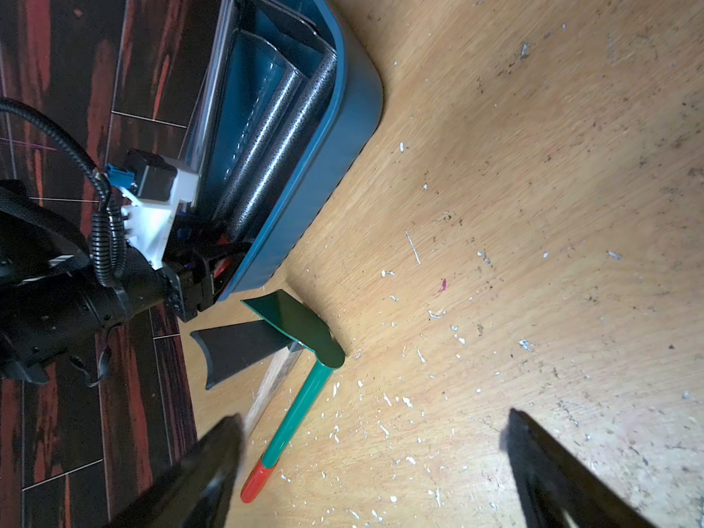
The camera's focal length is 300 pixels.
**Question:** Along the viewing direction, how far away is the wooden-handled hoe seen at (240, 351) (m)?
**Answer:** 0.310

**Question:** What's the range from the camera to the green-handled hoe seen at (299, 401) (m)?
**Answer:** 0.364

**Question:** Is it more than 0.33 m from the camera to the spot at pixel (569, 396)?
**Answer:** No.

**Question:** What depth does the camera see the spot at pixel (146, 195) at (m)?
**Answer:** 0.257

